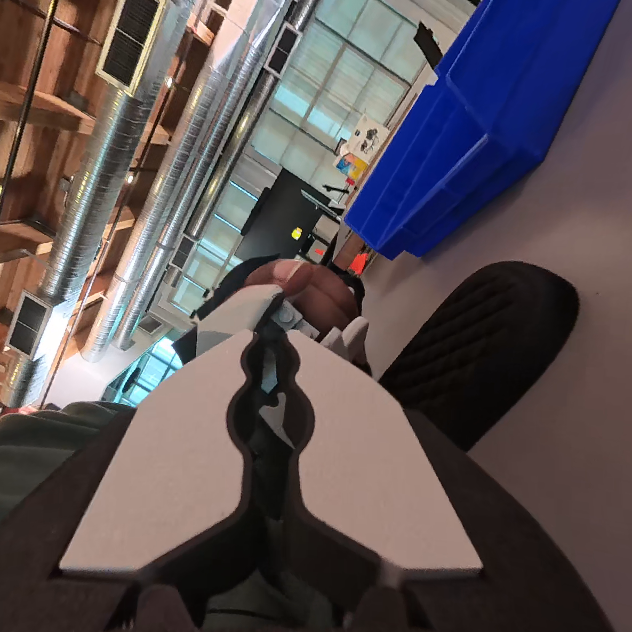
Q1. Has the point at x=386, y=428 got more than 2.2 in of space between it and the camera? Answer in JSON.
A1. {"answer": true}

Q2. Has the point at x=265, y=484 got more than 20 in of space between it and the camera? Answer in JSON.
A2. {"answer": false}

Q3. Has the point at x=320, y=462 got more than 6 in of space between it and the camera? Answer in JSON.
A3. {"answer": false}

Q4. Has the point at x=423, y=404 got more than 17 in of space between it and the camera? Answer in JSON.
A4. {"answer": false}

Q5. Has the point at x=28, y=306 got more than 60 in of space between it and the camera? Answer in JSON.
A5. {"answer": true}

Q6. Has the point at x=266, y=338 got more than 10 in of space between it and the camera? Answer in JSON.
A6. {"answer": false}

